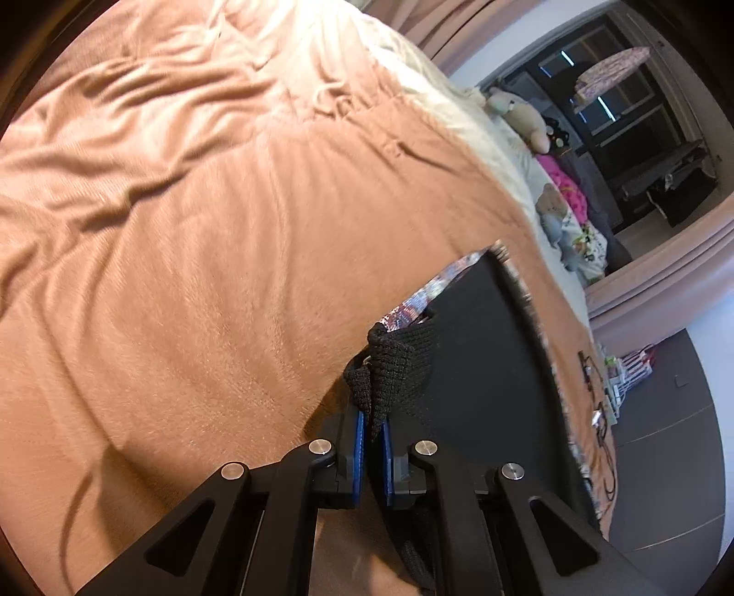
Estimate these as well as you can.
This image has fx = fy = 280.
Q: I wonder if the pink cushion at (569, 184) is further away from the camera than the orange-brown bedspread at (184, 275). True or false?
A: true
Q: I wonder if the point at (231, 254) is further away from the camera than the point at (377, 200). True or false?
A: false
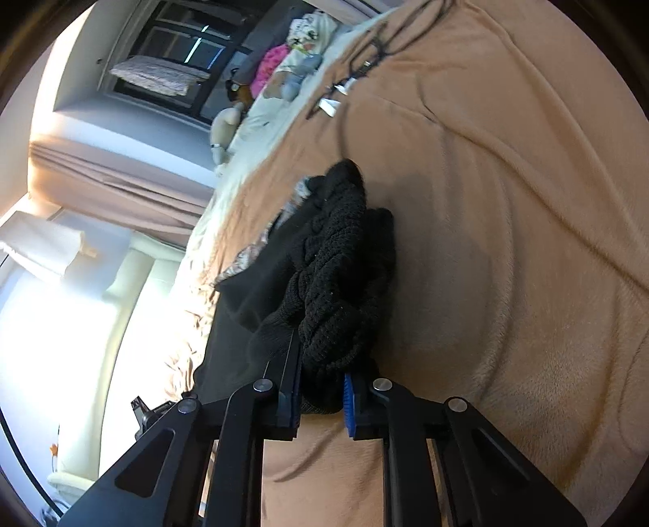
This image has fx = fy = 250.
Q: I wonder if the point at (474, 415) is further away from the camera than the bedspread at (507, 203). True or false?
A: false
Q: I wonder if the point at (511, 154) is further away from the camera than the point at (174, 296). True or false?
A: false
